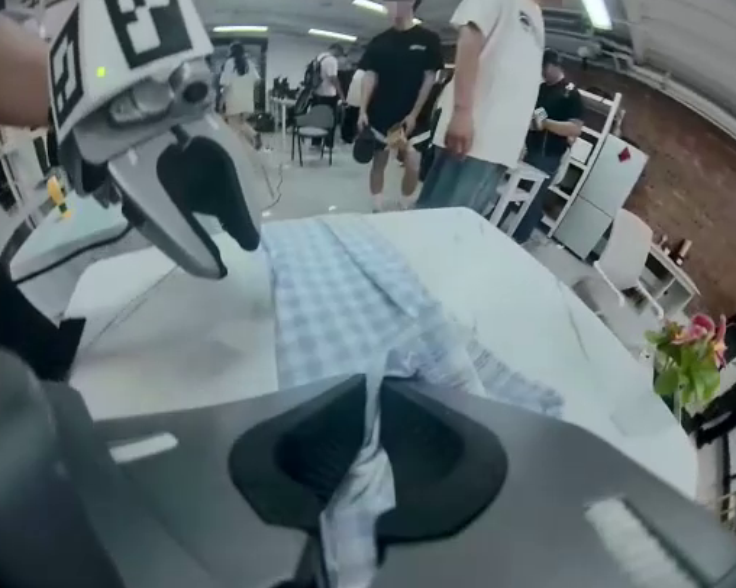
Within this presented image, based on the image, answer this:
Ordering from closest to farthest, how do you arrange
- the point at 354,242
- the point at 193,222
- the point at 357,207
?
the point at 193,222 < the point at 354,242 < the point at 357,207

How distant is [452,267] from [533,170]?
5.653ft

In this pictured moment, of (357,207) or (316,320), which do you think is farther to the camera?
(357,207)

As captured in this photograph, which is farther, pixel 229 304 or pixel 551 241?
pixel 551 241

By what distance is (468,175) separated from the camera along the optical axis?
683mm

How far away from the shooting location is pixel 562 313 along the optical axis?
259 millimetres

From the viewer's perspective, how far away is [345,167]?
2710mm

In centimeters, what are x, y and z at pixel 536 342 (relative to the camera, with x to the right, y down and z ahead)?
(20.1, 6.3, 22.0)

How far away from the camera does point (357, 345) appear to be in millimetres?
185

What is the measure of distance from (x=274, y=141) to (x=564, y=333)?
468.6 centimetres

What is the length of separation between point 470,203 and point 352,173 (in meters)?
2.281

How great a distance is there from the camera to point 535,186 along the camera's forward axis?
1.369m

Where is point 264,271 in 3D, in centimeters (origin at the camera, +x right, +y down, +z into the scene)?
(-11.5, -2.3, 22.9)

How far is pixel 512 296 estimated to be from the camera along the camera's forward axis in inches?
10.53

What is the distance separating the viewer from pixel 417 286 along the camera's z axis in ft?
0.825

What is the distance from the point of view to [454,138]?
1.829 ft

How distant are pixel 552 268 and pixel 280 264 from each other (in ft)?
8.386

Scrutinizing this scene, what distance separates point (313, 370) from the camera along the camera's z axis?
0.166m

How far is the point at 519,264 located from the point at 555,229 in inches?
117.54

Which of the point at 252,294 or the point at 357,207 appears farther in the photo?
the point at 357,207

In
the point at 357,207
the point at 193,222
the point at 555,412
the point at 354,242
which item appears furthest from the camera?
the point at 357,207

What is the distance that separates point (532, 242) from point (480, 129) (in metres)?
2.189

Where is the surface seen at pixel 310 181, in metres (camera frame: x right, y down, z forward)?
(-0.661, -1.257, 2.229)
